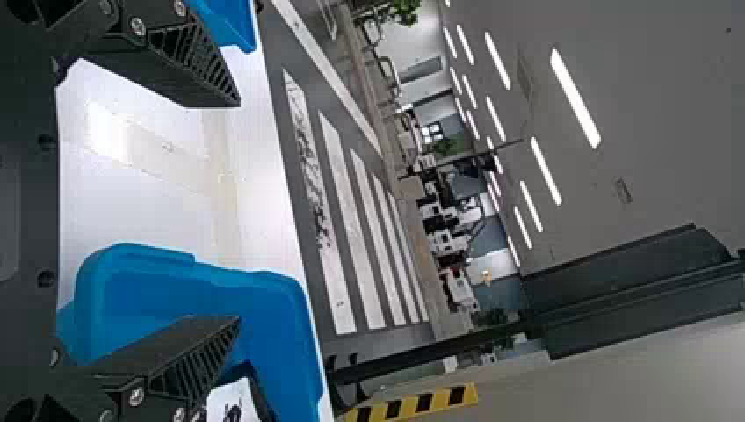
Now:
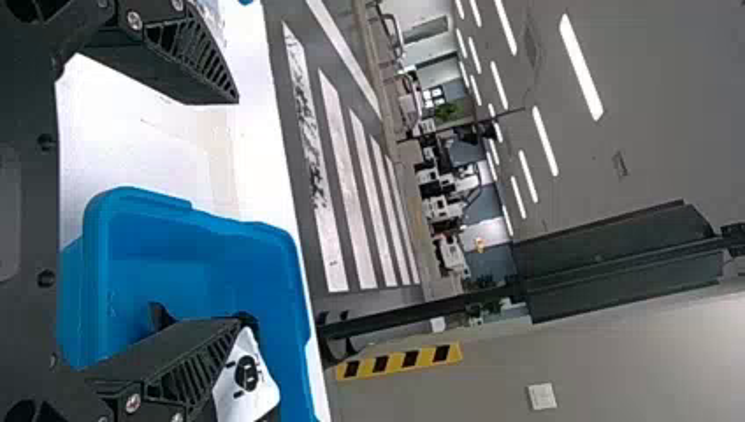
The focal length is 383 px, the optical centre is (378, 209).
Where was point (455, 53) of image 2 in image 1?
[451, 90]
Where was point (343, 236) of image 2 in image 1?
[349, 275]
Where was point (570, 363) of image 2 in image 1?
[593, 400]
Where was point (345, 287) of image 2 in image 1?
[353, 328]
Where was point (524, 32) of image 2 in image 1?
[516, 67]
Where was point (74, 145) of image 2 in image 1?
[72, 200]
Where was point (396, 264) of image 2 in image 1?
[403, 302]
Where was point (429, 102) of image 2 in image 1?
[428, 138]
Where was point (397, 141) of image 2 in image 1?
[399, 177]
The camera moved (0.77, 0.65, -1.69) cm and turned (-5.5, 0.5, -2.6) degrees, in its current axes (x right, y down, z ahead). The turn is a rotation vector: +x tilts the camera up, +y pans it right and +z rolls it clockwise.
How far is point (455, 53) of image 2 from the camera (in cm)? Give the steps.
In image 1: (451, 90)
Lens distortion: small
With the camera's turn undone = (451, 90) rotated by (5.5, -0.5, 2.6) degrees = (456, 52)
Parallax in x = 456 - 455 = 1 px, too small to triangulate
Depth by eye ≈ 759.6 cm
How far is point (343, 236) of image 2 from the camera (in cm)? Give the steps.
In image 1: (349, 275)
Lens distortion: small
With the camera's turn undone = (349, 275) rotated by (5.5, -0.5, 2.6) degrees = (344, 236)
Parallax in x = 344 - 343 = 1 px, too small to triangulate
Depth by eye ≈ 325.0 cm
